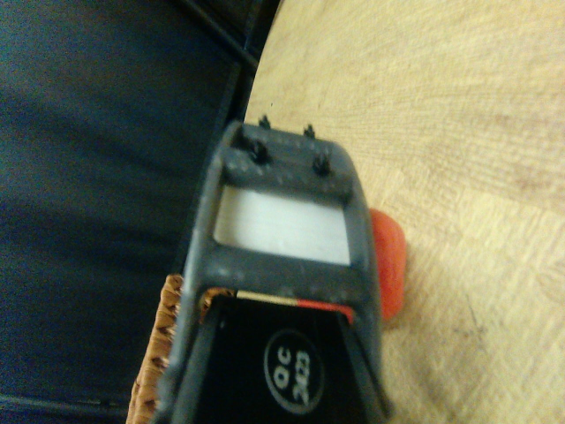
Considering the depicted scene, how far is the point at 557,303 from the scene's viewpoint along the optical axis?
2.38 inches

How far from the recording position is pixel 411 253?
101 millimetres

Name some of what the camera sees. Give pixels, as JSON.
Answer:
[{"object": "rounded red toy", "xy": [387, 264]}, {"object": "pale wood-grain tabletop", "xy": [459, 132]}]
